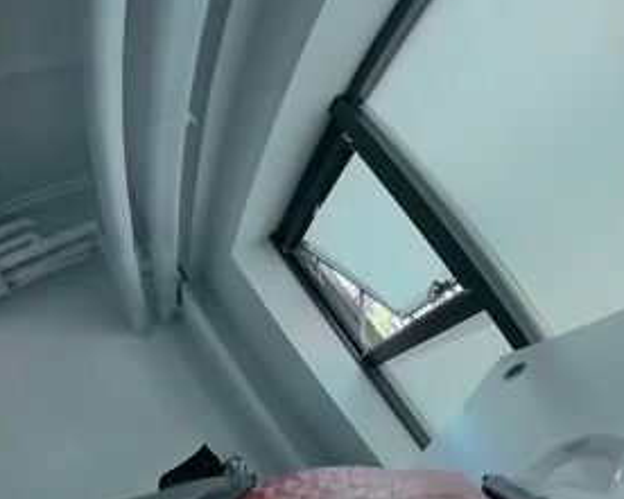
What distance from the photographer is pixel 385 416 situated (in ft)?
5.287

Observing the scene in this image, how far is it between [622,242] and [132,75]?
161.8cm

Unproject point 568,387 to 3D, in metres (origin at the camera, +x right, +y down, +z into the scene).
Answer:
(0.414, 0.213, 0.427)

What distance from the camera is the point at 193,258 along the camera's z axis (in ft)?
6.993

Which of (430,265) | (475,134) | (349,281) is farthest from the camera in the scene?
(349,281)

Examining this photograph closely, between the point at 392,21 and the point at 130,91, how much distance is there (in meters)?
0.924

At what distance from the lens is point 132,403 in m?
2.121

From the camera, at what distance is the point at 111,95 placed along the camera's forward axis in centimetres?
91.8

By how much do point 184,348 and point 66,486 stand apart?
1.270 m

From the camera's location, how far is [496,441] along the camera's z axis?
0.444 metres

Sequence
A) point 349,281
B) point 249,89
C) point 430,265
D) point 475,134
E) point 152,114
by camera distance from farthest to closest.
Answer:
point 349,281, point 430,265, point 249,89, point 152,114, point 475,134

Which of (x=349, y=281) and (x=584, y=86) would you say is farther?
(x=349, y=281)

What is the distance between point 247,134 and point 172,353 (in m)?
1.790

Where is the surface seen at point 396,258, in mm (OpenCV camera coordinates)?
(413, 39, 1636)

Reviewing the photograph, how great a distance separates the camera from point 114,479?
5.951 feet

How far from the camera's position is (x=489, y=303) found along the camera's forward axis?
1036 millimetres

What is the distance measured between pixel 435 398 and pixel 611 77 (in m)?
1.504

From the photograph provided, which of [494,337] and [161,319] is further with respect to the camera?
[161,319]

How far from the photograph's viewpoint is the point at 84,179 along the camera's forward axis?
2433 mm

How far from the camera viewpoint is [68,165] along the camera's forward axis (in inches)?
92.89

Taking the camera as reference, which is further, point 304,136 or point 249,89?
point 304,136

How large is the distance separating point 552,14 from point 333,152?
917 millimetres

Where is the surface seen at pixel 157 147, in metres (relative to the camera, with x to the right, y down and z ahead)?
(-0.555, -0.372, 1.199)
